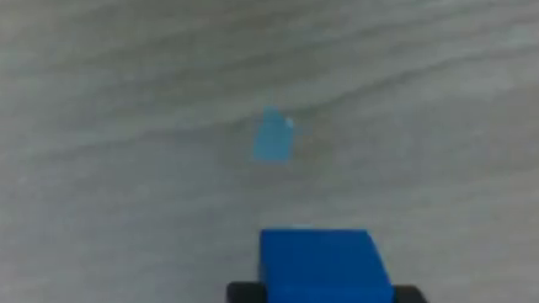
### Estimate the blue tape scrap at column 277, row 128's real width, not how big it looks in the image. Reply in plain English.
Around 10 mm across.

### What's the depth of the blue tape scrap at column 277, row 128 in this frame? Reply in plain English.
The depth is 209 mm.

